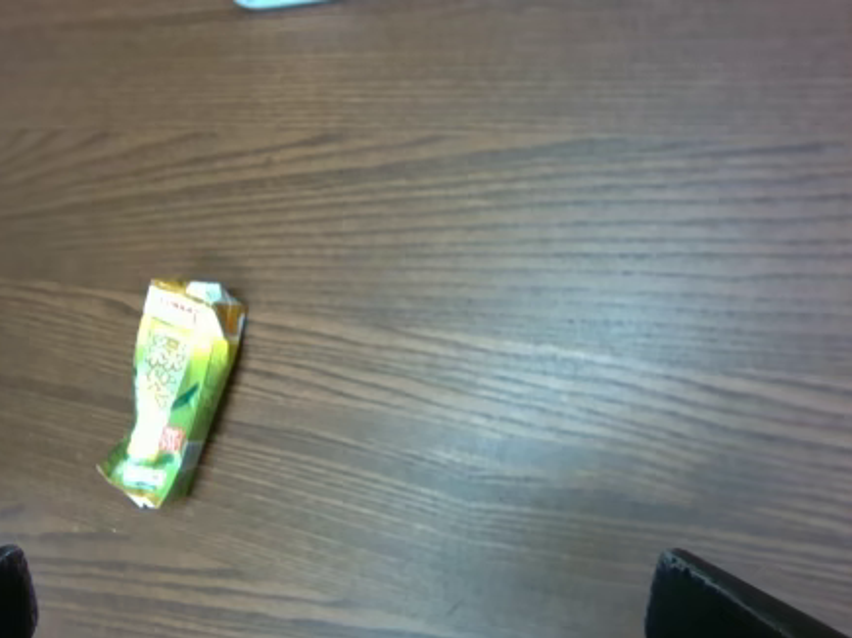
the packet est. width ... 5.2 centimeters
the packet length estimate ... 14.1 centimeters
